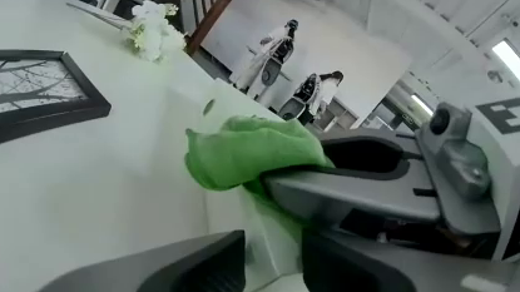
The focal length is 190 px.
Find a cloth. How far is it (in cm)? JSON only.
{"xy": [248, 152], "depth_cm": 10.3}
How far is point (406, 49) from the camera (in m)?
2.854
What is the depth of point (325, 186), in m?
0.102
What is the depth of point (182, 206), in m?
0.143
